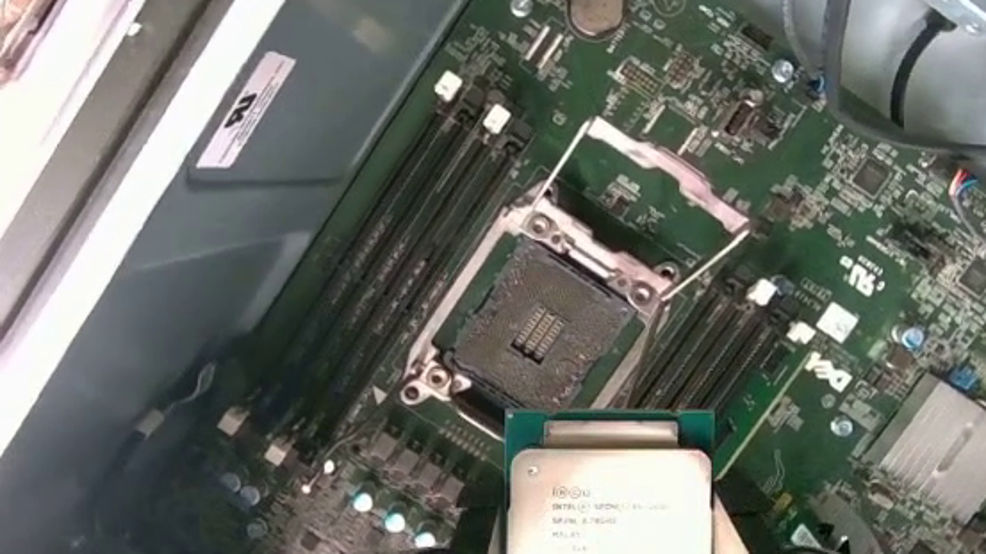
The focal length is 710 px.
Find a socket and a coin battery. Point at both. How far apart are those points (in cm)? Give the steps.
Socket: at (534, 330), depth ≈ 27.4 cm
Coin battery: at (596, 4), depth ≈ 26.0 cm
Offset across the image ≈ 12.4 cm
Depth offset = 27.4 - 26.0 = 1.4 cm
Total distance = √(offset across the image² + depth offset²) = √(12.4² + 1.4²) = 12.5 cm
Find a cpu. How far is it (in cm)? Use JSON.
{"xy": [607, 540], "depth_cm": 14.4}
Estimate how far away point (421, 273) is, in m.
0.27
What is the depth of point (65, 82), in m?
0.29
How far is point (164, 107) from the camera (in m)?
0.12
